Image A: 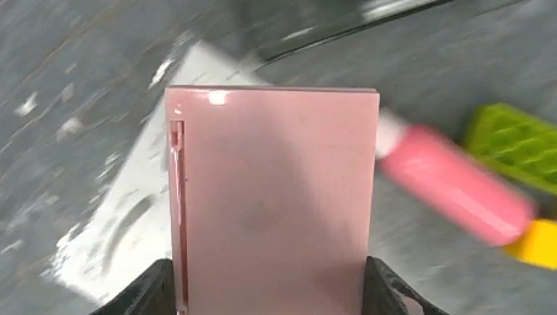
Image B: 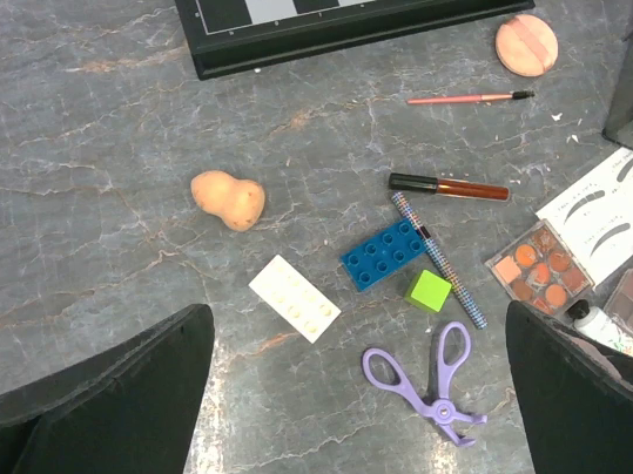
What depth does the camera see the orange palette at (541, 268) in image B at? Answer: 403 mm
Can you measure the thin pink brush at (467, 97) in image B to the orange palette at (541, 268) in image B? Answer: 159 mm
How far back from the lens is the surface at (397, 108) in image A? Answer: 312 mm
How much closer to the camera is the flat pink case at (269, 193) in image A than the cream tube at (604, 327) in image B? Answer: 247 mm
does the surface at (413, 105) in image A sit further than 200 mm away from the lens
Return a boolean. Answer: true
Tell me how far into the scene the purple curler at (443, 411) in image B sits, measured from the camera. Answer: 364 mm
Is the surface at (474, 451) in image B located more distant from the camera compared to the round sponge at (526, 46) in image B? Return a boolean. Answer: false
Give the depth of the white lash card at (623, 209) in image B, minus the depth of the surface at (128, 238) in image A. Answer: 129 mm
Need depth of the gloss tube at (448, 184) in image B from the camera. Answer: 407 mm
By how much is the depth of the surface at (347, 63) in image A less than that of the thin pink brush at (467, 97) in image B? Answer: 126 mm
